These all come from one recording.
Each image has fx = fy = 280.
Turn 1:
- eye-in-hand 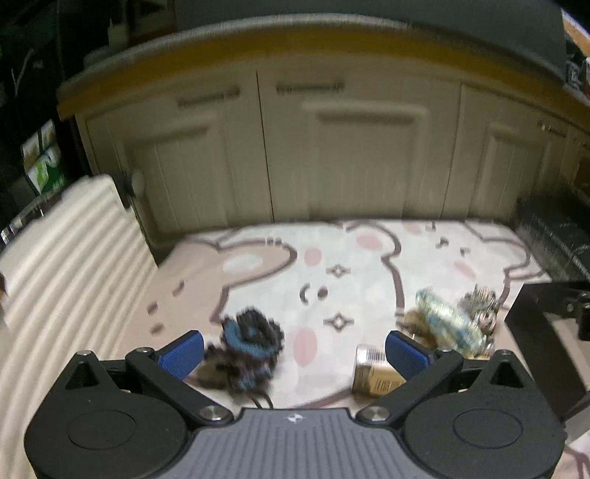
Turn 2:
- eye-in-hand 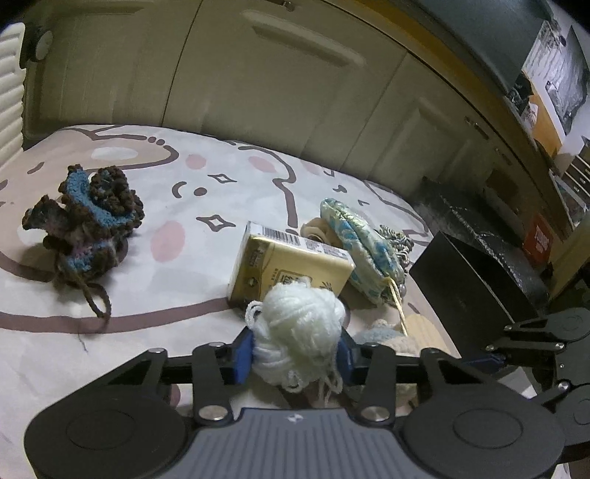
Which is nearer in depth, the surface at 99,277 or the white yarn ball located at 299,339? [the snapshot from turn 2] The white yarn ball located at 299,339 is closer.
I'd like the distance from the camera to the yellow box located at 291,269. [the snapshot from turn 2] Somewhere near 16.9 centimetres.
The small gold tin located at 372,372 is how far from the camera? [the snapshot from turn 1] Roughly 22.9 centimetres from the viewpoint.
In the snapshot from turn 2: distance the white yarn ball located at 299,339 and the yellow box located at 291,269 Around 5.3 centimetres, point to point.
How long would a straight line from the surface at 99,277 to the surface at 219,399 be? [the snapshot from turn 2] Around 14.6 centimetres.
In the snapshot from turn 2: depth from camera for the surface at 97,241 Somewhere near 13.9 centimetres.
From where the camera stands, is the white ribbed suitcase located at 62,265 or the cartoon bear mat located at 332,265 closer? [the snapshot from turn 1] Going with the white ribbed suitcase.
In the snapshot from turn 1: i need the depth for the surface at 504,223 Roughly 49.8 centimetres from the viewpoint.
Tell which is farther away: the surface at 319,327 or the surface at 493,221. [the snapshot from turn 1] The surface at 493,221 is further.
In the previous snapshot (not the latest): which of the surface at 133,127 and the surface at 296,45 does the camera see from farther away The surface at 133,127, I'd say.
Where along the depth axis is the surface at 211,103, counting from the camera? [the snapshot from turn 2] I'd estimate 37.1 centimetres.
